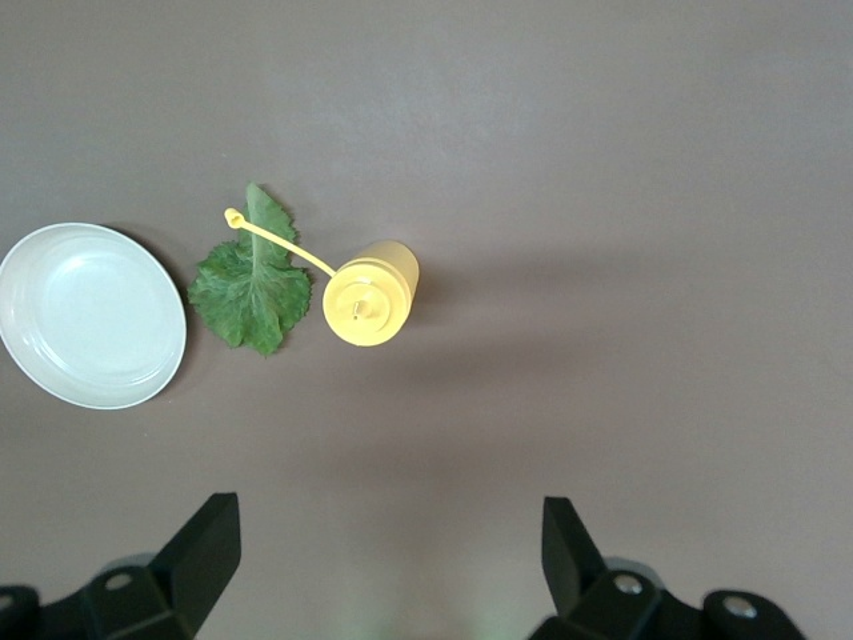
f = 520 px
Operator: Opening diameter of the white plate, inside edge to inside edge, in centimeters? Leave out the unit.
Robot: 18.8
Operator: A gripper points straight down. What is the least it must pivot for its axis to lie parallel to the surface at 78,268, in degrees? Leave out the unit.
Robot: 87
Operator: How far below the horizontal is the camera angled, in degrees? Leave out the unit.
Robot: 76
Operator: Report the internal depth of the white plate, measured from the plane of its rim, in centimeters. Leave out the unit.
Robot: 1.5
